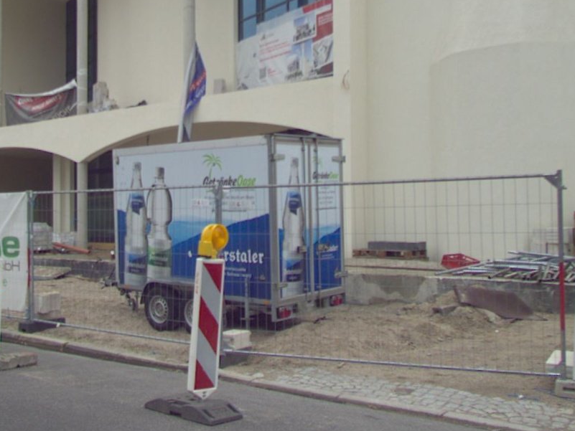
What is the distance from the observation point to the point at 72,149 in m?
20.0

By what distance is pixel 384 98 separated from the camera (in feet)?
50.6

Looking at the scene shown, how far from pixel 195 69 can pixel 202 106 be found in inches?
43.5

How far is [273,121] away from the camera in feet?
53.6

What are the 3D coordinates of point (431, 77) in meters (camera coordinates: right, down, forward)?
(2.80, -2.69, 14.88)

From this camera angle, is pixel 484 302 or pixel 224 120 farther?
pixel 224 120

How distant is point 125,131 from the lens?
1890 cm

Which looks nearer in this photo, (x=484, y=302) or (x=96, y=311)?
(x=484, y=302)

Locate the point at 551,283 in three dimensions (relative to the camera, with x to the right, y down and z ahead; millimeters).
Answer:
(3694, 938, 10996)

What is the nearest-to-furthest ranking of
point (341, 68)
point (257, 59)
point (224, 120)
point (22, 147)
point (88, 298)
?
point (88, 298), point (341, 68), point (224, 120), point (257, 59), point (22, 147)

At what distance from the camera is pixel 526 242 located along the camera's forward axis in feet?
43.5

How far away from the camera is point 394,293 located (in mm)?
12195

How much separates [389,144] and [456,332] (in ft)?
21.1

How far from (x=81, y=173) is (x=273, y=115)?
6.69 metres

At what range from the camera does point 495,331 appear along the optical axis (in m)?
9.91

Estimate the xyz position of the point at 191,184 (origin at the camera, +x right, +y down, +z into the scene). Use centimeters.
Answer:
(-134, -42, 986)

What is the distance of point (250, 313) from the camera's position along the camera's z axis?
30.6 feet

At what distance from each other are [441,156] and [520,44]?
244 cm

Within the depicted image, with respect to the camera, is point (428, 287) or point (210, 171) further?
point (428, 287)

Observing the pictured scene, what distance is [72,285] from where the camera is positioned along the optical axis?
15.6m

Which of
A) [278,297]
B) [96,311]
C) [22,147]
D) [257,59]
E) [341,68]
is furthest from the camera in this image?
[22,147]

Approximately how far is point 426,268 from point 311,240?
4.29 meters

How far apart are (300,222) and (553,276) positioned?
13.5 ft
